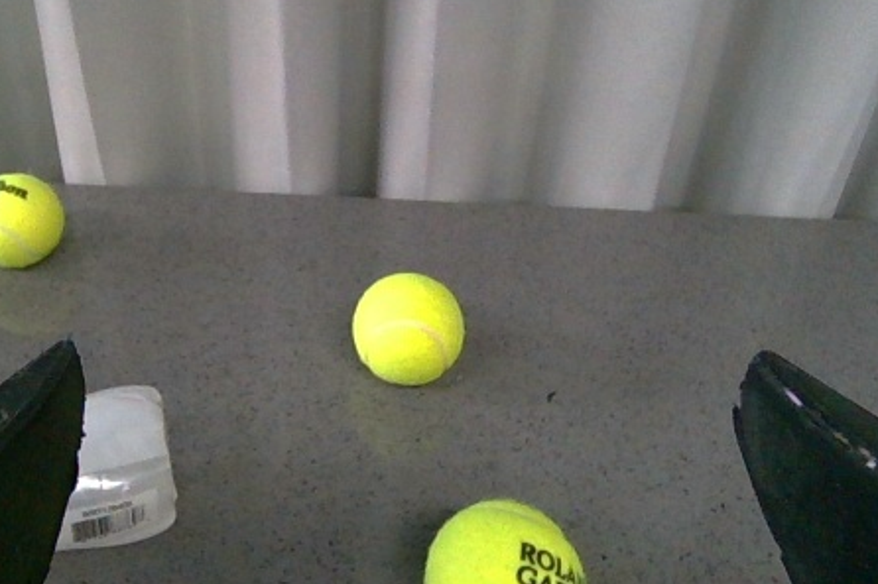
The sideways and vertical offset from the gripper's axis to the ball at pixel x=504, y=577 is 5.9 centimeters right and 21.5 centimeters down.
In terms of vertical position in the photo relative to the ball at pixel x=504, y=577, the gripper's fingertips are further up.
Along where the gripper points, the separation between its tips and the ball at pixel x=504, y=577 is 11.4 centimeters.
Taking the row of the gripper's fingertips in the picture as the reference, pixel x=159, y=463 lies below it.
